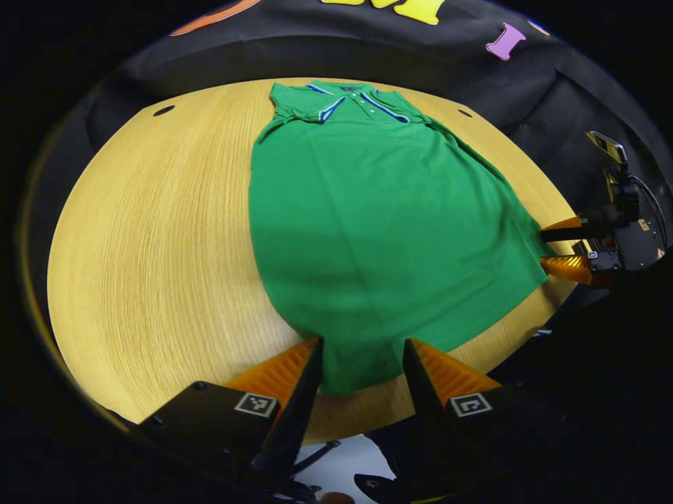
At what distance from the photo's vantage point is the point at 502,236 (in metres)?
0.199

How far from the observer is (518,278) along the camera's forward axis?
0.177 meters

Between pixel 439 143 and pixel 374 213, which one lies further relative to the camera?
pixel 439 143

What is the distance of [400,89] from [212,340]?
0.739m

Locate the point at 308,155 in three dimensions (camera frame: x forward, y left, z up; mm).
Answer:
(212, 31, 114)

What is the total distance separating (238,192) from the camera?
17.8cm

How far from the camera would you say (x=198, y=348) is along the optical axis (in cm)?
11.3

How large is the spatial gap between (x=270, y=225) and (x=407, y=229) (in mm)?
111

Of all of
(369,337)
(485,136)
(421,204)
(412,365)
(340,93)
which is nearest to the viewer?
(412,365)

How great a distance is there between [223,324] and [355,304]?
89mm

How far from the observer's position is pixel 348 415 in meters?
0.106

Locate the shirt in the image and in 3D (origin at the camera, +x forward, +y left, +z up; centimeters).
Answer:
(374,224), at (17.9, -3.1, 2.6)

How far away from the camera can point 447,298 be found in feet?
0.512

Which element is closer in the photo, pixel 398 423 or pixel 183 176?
pixel 398 423

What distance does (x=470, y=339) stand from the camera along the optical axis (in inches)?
5.61

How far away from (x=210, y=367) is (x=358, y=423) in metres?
0.103

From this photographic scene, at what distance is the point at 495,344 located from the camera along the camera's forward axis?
0.143 m

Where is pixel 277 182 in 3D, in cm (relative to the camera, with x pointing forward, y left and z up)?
(18.7, 5.4, 7.0)
